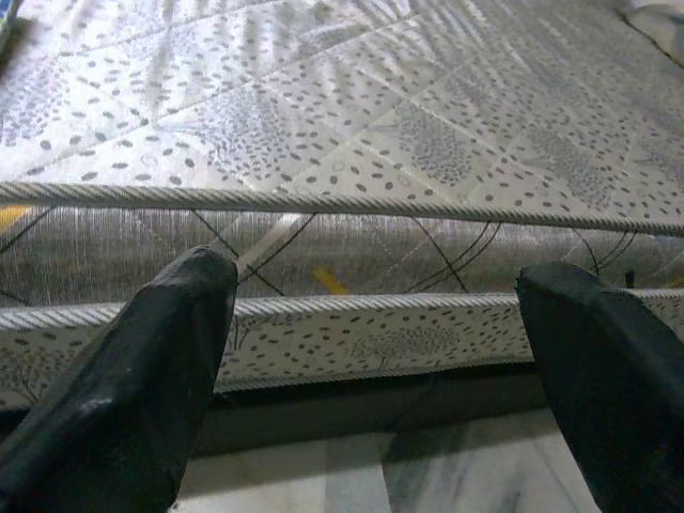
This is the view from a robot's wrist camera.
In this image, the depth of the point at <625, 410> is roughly 2.6 inches.
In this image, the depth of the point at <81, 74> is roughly 11.9 inches.
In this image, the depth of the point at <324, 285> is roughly 11.7 inches.
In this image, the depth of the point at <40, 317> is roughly 9.7 inches.
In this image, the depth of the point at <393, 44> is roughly 18.6 inches.
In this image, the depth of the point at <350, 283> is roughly 11.9 inches.
